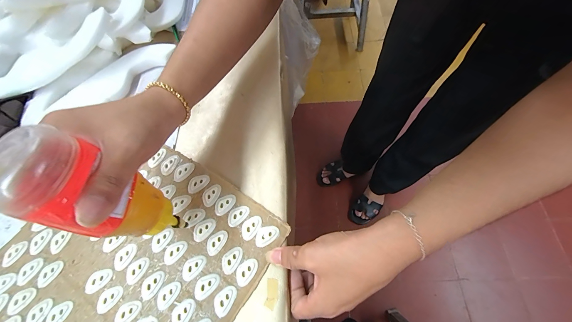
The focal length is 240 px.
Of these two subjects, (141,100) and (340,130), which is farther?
(340,130)

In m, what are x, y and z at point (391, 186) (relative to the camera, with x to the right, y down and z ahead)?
(0.388, 0.093, 0.898)

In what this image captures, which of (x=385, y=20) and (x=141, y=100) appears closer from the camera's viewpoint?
(x=141, y=100)

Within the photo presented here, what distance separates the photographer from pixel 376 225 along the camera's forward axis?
0.650 feet

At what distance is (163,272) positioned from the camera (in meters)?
0.24

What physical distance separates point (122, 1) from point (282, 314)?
1.430ft

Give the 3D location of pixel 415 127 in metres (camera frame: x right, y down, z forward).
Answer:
(0.367, -0.096, 0.691)

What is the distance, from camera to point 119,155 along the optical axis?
6.57 inches

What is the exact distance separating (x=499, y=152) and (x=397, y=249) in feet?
0.36

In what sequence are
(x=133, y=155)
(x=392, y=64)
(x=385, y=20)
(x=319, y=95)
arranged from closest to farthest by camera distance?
(x=133, y=155) < (x=392, y=64) < (x=319, y=95) < (x=385, y=20)

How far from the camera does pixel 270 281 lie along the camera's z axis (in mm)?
239

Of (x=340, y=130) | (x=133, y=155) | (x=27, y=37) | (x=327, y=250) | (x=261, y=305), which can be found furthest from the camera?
(x=340, y=130)

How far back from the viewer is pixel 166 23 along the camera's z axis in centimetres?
36.8

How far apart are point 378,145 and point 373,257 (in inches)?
28.28

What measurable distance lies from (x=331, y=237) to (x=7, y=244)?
0.34m

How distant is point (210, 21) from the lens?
0.25 m

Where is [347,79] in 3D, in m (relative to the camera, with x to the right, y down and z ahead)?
(0.315, -0.417, 1.253)

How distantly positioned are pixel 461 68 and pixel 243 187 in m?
0.56

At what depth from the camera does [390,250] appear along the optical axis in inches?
7.23

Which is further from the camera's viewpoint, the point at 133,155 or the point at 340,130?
the point at 340,130

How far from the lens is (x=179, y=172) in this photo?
0.28 meters

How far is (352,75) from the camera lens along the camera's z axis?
1.25 meters

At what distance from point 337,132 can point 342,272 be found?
969 millimetres
